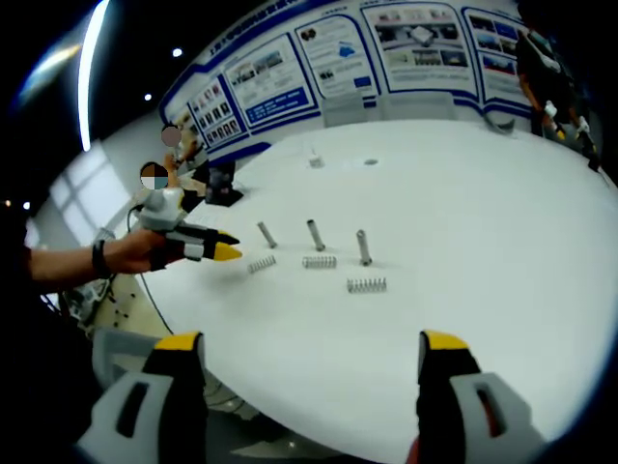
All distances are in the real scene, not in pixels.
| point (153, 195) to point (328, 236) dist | 29.9 centimeters |
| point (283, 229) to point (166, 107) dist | 471.9 centimeters |
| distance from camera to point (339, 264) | 30.1 centimeters |
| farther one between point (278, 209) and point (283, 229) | point (278, 209) |
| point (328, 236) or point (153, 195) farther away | point (328, 236) |
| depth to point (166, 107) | 276.5 centimeters |
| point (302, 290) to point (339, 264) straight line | 6.7 centimeters |
